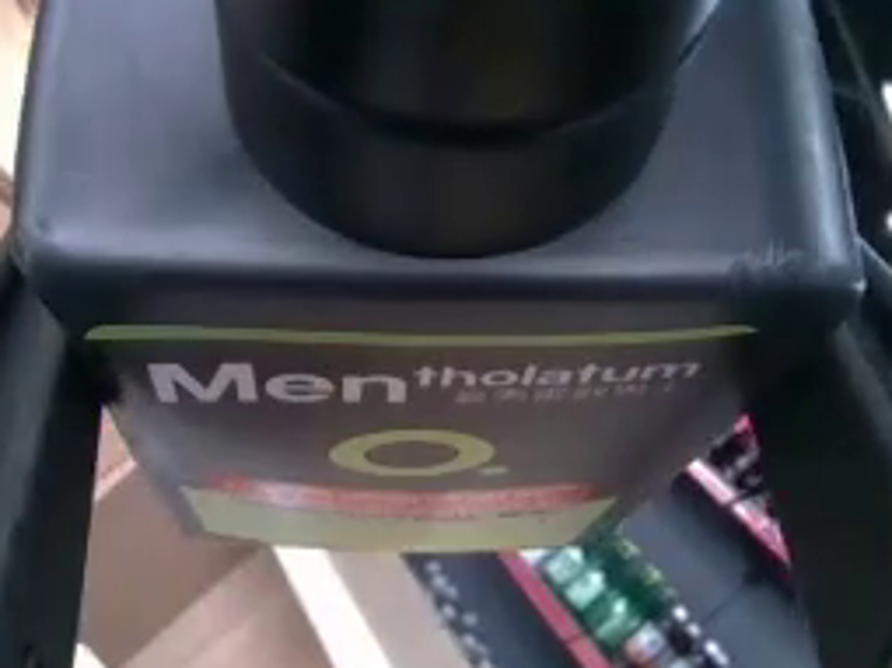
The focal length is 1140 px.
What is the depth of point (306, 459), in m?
0.12
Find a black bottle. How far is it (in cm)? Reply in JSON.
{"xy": [435, 246], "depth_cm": 8.1}
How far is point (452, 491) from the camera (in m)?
0.13
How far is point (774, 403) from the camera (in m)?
0.10
